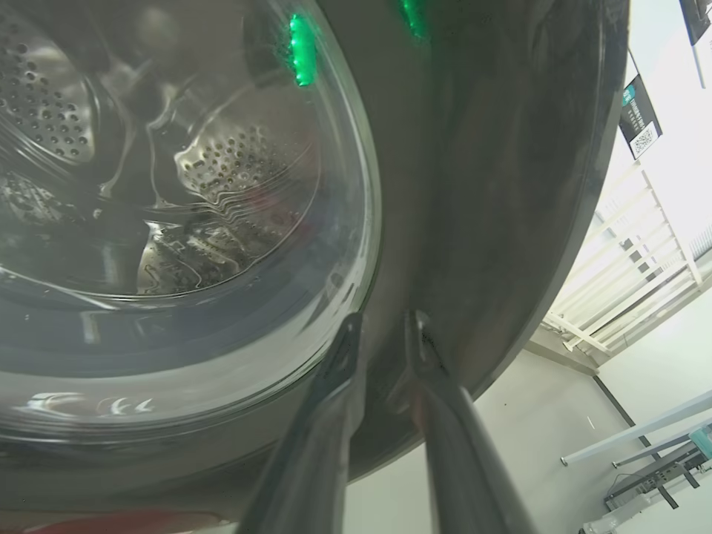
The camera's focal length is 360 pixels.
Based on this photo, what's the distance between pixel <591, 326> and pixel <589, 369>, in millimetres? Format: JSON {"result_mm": 305}
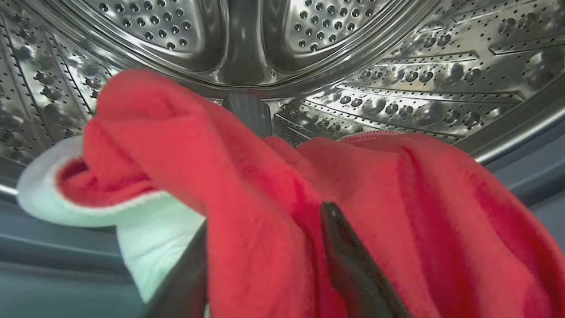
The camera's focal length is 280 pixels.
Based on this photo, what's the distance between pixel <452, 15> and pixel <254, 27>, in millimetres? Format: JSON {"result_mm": 224}
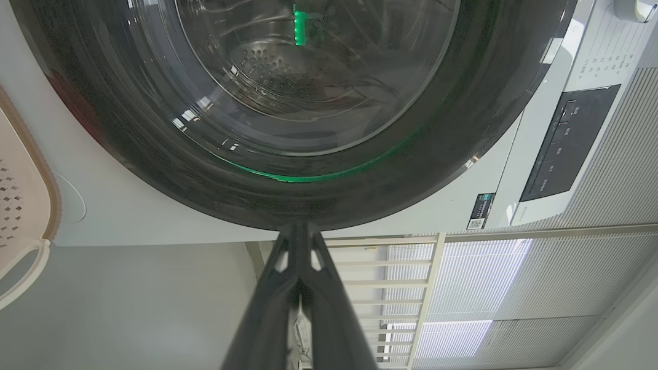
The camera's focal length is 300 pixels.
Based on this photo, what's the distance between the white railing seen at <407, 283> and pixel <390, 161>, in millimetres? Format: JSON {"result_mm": 1744}
